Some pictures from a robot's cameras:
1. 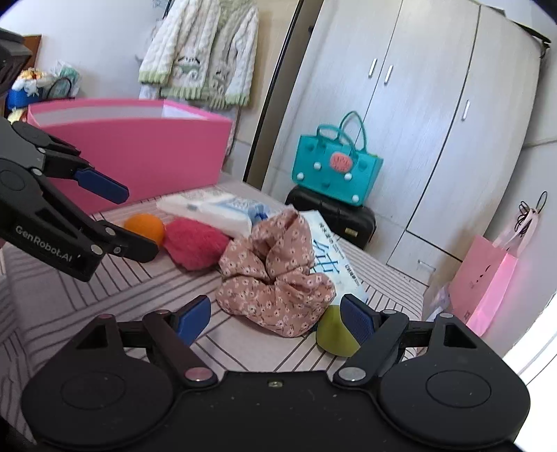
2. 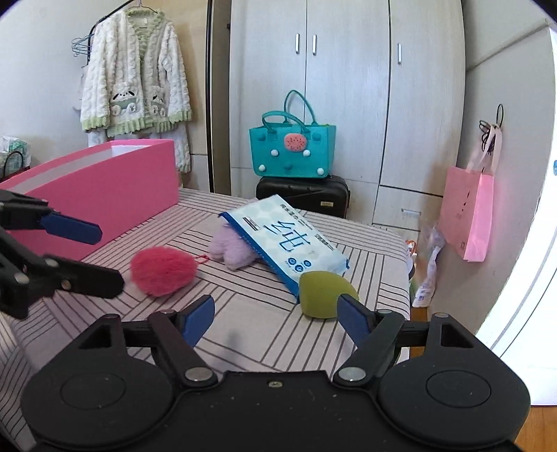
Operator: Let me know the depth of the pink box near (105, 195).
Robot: roughly 27.8 centimetres
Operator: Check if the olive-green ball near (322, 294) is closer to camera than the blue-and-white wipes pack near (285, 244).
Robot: yes
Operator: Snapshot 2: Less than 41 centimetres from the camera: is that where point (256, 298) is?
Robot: yes
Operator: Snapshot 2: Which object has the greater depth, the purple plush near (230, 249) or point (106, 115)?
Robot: point (106, 115)
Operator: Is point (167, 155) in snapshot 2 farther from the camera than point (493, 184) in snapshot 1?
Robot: no
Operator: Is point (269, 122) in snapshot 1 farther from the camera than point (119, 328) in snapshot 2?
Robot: yes
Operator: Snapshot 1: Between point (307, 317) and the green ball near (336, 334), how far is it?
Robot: roughly 2.6 centimetres
